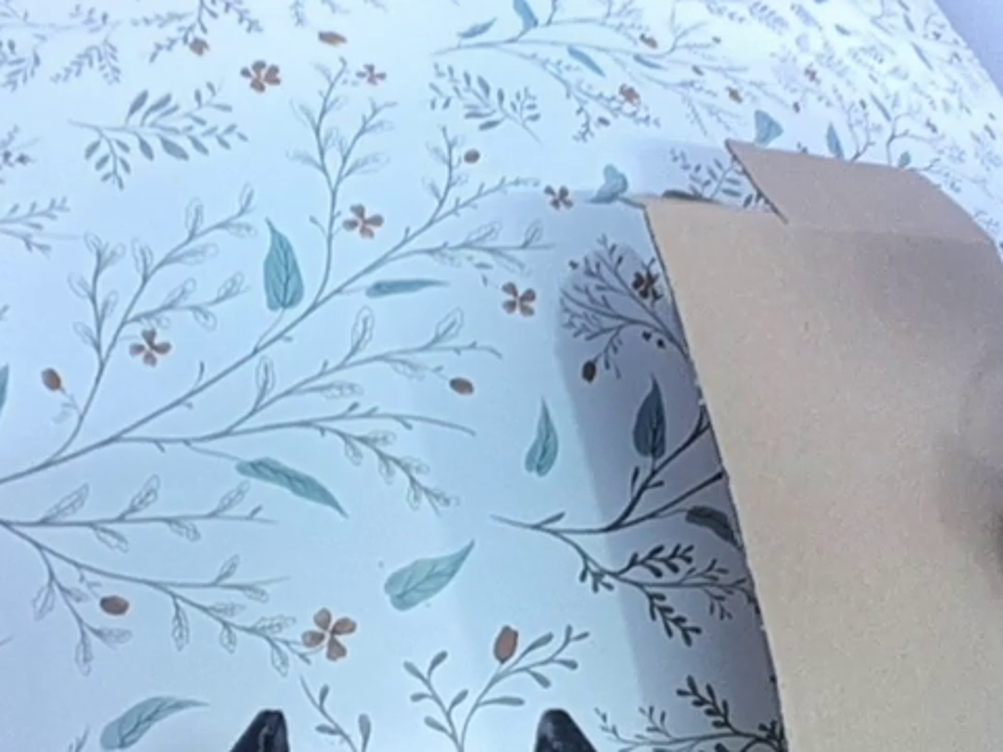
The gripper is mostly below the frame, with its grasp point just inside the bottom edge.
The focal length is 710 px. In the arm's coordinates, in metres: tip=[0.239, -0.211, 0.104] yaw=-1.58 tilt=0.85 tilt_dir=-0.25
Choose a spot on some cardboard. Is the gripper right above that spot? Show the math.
Cardboard: pixel (870, 372)
Going straight down, the gripper lands at: (316, 698)
Offset right in the picture ~ 0.169 m
Offset up in the picture ~ 0.093 m
Picture right, in the arm's axes = (cos(yaw), sin(yaw)) = (cos(-1.58), sin(-1.58)) = (-0.009, -1.000)
Picture up, in the arm's axes = (-sin(yaw), cos(yaw)) = (1.000, -0.009)
Move = offset right * picture right + offset up * picture up = 0.169 * (-0.009, -1.000) + 0.093 * (1.000, -0.009) = (0.091, -0.170) m
New position = tip + move = (0.239, -0.211) + (0.091, -0.170) = (0.330, -0.381) m
Distance to move = sqrt(0.091**2 + (-0.170)**2) = 0.193 m
Lined up (within 0.02 m)? 0.193 >= 0.02, so no
